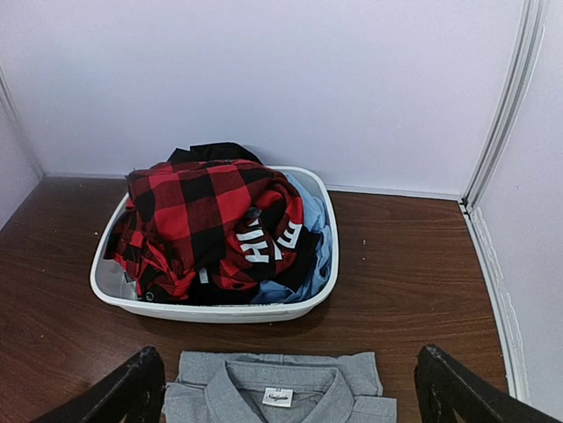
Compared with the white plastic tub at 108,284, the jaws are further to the right in the image.
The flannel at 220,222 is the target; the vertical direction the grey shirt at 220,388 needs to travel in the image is up.
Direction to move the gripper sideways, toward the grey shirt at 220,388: left.
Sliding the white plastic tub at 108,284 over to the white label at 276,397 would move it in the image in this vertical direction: down.
